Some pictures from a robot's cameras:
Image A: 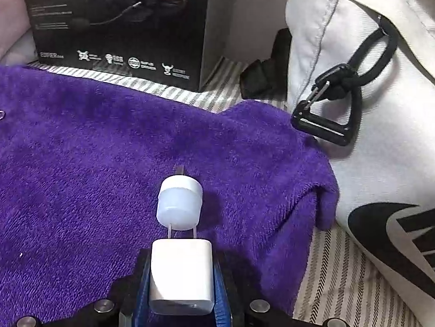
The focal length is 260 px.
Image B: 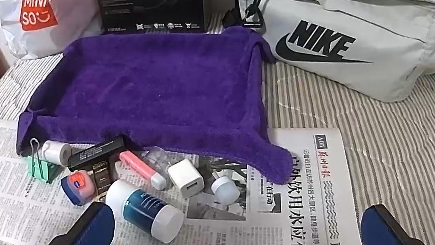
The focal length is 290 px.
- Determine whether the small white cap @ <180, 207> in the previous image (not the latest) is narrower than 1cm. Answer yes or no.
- no
